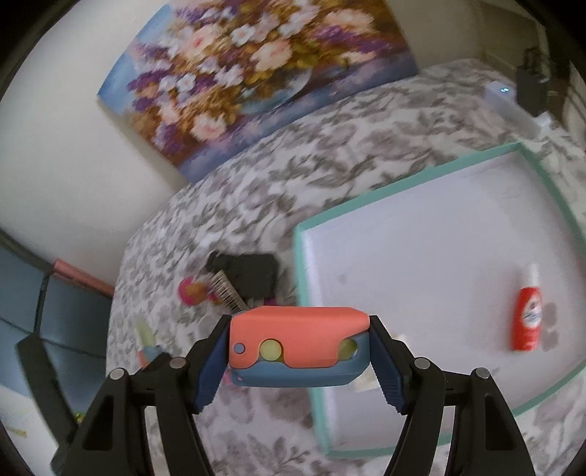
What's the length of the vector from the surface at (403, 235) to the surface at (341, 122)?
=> About 23.4 cm
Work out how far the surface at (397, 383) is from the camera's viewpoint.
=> About 6.5 cm
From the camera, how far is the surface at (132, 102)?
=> About 30.5 cm
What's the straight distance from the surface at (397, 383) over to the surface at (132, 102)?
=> About 60.5 cm
